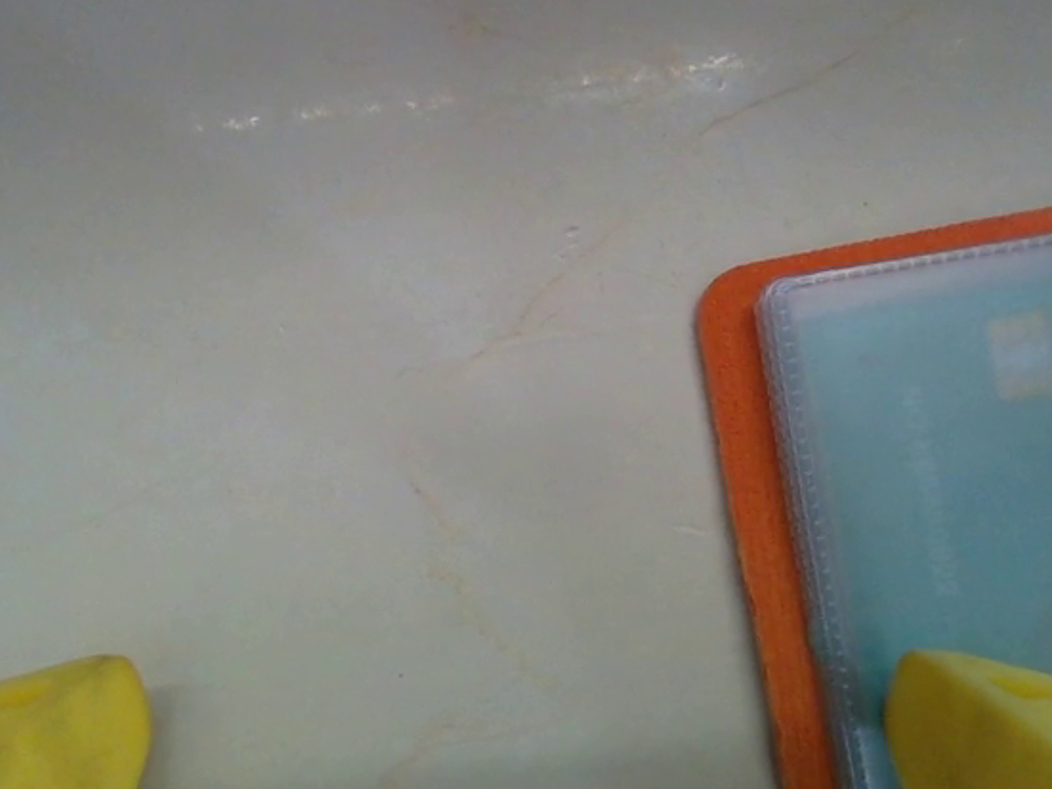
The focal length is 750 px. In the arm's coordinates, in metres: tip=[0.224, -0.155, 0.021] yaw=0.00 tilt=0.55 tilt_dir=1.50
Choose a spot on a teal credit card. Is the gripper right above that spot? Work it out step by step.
Teal credit card: pixel (942, 384)
Where the gripper would land: (513, 677)
Gap right in the image ≈ 0.059 m
Gap up in the image ≈ 0.039 m
Image right, in the arm's axes = (cos(yaw), sin(yaw)) = (cos(0.00), sin(0.00)) = (1.000, 0.000)
Image up, in the arm's axes = (-sin(yaw), cos(yaw)) = (0.000, 1.000)
Move = gap right × image right + gap up × image up = 0.059 × (1.000, 0.000) + 0.039 × (0.000, 1.000) = (0.059, 0.039) m
Target = tip + move = (0.224, -0.155) + (0.059, 0.039) = (0.283, -0.116) m
Distance to move = √(0.059² + 0.039²) = 0.071 m
Lined up (within 0.02 m)? 0.071 ≥ 0.02, so no
